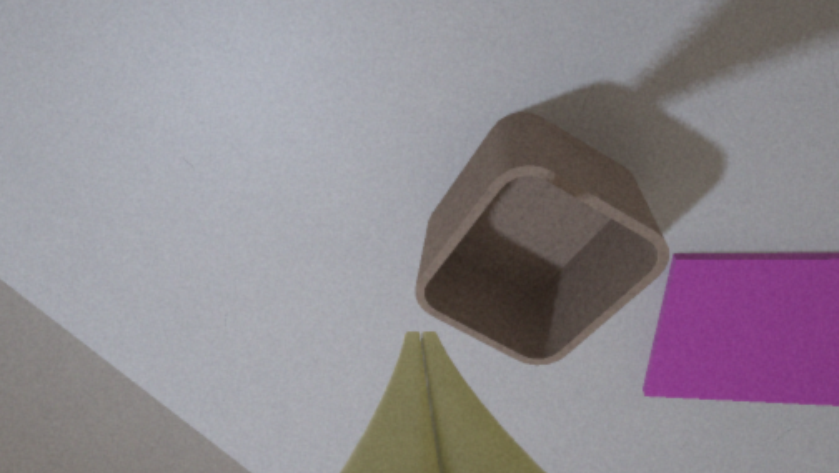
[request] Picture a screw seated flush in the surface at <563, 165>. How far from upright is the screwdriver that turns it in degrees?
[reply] 90
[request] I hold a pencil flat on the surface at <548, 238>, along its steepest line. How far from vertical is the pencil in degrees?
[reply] 90
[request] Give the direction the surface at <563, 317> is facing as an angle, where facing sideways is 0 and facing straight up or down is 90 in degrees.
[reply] 0
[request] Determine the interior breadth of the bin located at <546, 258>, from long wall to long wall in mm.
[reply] 73
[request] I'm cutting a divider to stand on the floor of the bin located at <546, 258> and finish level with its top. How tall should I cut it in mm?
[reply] 55
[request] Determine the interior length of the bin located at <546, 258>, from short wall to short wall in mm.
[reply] 81
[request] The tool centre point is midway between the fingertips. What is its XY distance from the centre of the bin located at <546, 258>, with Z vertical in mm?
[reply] 46
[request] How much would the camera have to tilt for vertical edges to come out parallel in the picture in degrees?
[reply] 57
